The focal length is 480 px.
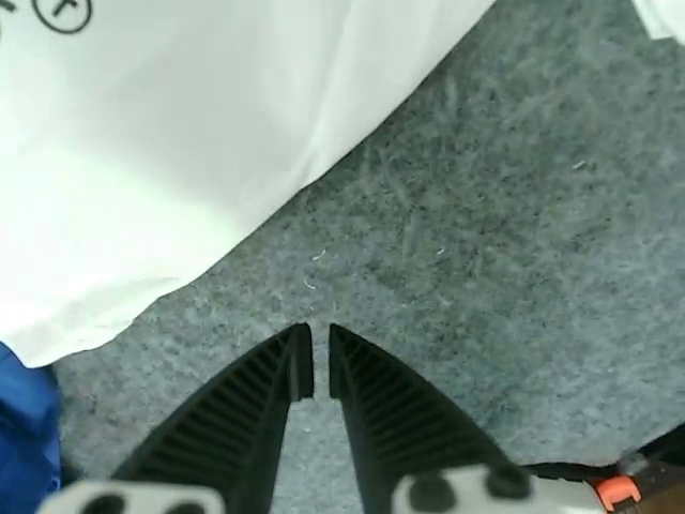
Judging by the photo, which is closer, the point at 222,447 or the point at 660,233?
the point at 222,447

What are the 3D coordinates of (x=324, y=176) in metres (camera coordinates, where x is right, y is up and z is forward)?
(-0.005, 0.025, 0.144)

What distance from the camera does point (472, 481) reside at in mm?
75

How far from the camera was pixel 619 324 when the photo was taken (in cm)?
18.7

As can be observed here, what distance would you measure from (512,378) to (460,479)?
0.438 ft

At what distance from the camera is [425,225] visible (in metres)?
0.156

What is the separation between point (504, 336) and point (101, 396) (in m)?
0.155

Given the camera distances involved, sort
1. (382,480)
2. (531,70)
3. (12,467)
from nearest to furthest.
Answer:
(382,480) < (531,70) < (12,467)

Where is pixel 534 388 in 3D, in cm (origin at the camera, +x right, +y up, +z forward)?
(8.1, -5.4, 20.3)

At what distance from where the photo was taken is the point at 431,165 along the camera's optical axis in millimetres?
145

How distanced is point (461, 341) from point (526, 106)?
8.8cm

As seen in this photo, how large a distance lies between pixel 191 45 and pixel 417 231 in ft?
0.279

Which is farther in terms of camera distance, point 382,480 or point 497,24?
point 497,24

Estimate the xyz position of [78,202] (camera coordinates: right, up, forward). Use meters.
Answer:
(-0.070, 0.015, 0.130)

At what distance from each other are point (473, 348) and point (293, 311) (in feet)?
0.236

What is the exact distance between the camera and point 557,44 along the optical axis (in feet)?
0.425

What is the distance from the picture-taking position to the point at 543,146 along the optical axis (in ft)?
0.475

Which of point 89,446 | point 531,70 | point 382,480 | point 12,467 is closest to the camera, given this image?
point 382,480

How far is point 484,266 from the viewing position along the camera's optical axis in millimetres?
167

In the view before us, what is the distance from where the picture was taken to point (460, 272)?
16.7 cm

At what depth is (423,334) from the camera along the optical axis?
18.1cm

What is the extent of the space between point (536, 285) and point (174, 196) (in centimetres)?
12.5

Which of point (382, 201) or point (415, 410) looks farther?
point (382, 201)
